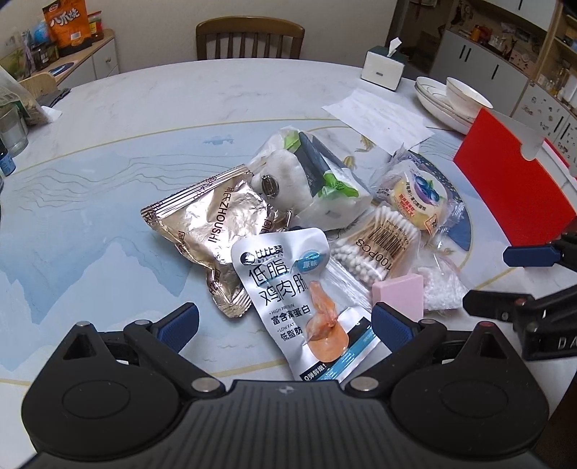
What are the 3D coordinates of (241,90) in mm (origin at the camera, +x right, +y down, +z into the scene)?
(-72, -247, 394)

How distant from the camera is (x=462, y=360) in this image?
6.1 cm

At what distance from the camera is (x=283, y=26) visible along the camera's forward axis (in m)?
0.858

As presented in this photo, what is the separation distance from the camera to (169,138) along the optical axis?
0.297m

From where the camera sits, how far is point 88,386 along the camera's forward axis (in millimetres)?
48

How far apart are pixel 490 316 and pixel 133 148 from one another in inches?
15.27

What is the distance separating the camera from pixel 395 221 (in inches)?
8.86

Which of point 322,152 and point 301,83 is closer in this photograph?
point 322,152

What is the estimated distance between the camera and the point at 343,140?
0.336m

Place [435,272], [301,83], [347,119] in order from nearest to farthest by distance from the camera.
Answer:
[435,272]
[347,119]
[301,83]

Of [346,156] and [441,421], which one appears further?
[346,156]

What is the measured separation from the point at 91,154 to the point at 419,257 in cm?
40.2

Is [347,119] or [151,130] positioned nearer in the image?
[151,130]

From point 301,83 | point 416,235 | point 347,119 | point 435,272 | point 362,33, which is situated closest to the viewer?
point 435,272

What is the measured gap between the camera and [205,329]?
0.572 ft

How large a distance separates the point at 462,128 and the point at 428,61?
2.465 meters

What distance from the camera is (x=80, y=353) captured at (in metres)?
0.070

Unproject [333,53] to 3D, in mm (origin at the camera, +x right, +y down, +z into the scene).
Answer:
(235, -919, 1084)

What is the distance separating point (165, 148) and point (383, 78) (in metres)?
0.482

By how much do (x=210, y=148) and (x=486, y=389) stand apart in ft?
1.034

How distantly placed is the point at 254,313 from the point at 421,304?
12.8cm

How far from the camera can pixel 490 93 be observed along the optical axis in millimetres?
1445

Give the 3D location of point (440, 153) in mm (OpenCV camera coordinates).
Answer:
(249, -140, 367)
